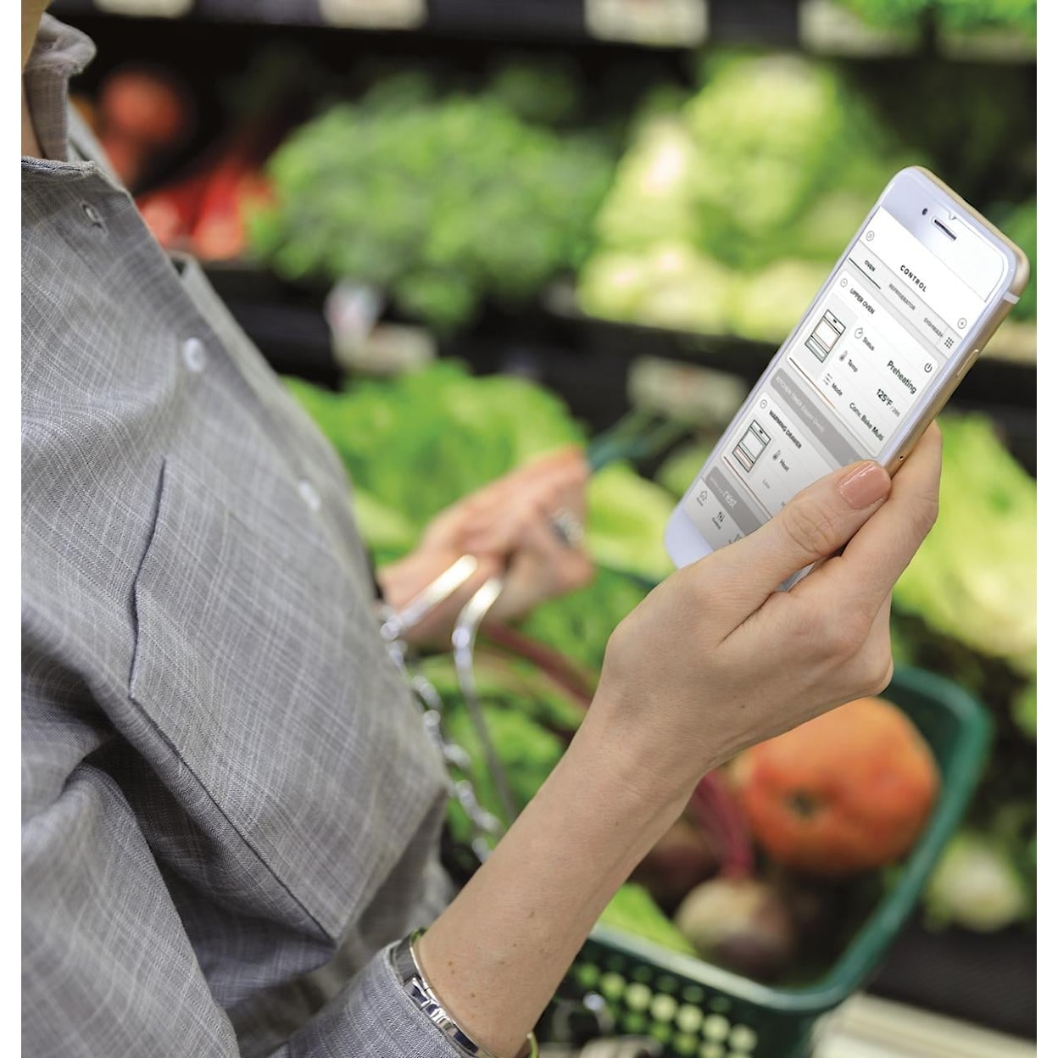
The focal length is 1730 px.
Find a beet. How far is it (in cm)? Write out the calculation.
Position in the image: (739, 926)
Edges: (686, 897), (794, 954)
Size in pixels = sqrt((794 - 686)**2 + (954 - 897)**2) = 122 px
Actual size ~ 6.1 cm
Distance from the camera = focal length * actual size / size in pixels = 1730 * 6.1 / 122 = 86.5 cm
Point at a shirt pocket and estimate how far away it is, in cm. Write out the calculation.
Position in the image: (273, 704)
Edges: (171, 459), (358, 907)
Size in pixels = sqrt((358 - 171)**2 + (907 - 459)**2) = 485 px
Actual size ~ 16.4 cm
Distance from the camera = focal length * actual size / size in pixels = 1730 * 16.4 / 485 = 58.5 cm
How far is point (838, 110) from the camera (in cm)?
119.2
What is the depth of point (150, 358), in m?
0.602
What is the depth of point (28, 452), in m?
0.514
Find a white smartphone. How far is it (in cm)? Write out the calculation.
Position in the image: (860, 361)
Edges: (682, 564), (983, 218)
Size in pixels = sqrt((983 - 682)**2 + (564 - 218)**2) = 459 px
Actual size ~ 14.4 cm
Distance from the camera = focal length * actual size / size in pixels = 1730 * 14.4 / 459 = 54.3 cm
